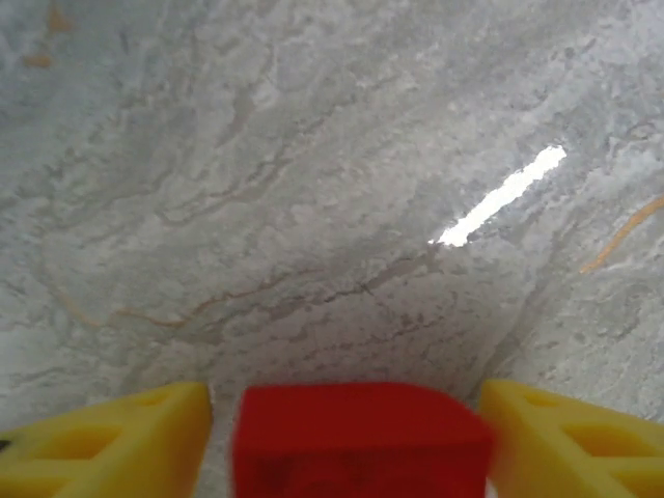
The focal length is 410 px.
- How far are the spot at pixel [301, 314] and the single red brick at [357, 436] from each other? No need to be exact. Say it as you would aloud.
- twenty-nine millimetres
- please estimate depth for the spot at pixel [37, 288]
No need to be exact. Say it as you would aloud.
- eighty-three millimetres
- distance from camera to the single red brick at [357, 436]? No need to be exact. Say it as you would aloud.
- seventy millimetres
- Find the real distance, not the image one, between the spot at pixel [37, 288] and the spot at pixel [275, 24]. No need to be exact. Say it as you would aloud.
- seventy-one millimetres
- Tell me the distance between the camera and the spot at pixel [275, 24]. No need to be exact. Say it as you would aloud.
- seventy-five millimetres
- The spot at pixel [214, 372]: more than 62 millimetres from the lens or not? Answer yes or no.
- yes
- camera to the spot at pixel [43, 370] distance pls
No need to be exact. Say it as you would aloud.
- eighty-eight millimetres
